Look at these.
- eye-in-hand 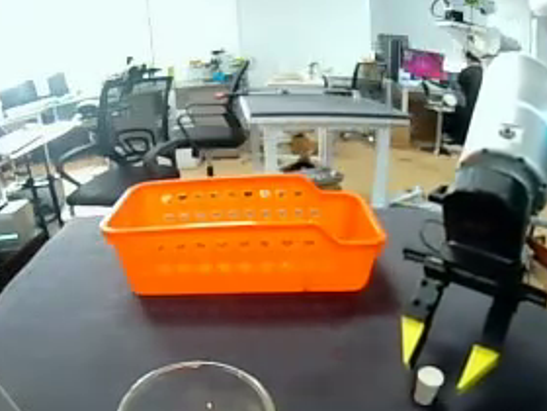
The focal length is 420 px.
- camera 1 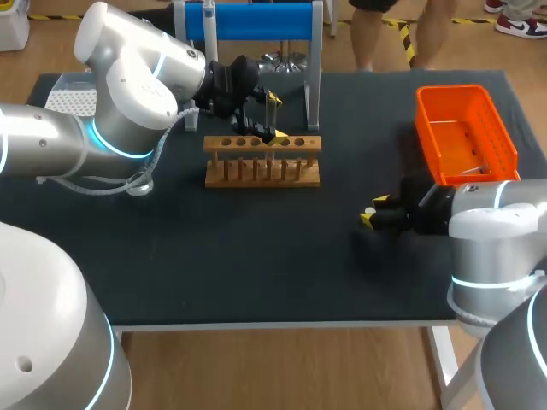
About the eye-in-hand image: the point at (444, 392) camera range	0.30 m
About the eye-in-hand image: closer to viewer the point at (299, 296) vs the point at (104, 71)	the point at (299, 296)
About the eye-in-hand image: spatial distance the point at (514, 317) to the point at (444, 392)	0.16 m
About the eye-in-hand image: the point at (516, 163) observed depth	0.31 m
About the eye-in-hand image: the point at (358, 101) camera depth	2.13 m
